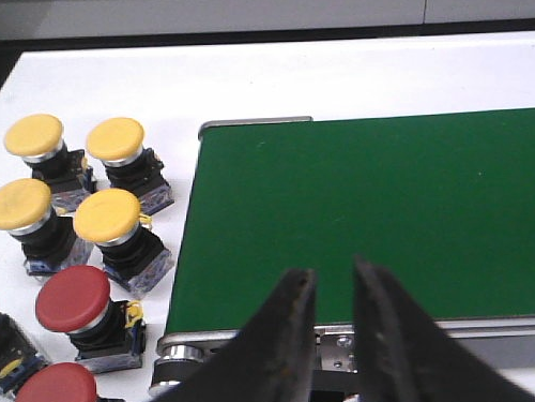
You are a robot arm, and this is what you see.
Relative to the photo, should the red mushroom-capped push button near [73, 299] be pushed down or up so it arrives at the yellow-capped button near [18, 204]?
up
Is the gripper opening of 0.08 m too narrow to fit around the yellow-orange button near [35, 134]? Reply YES or NO.
NO.
Express, in the camera's frame, the shift needed to bring the yellow-orange button near [35, 134] to the location of the red mushroom-capped push button near [73, 299]: left/right, up/down, forward/back. In meters, please. No need to be exact.
0.06 to the right, 0.09 down, 0.08 back
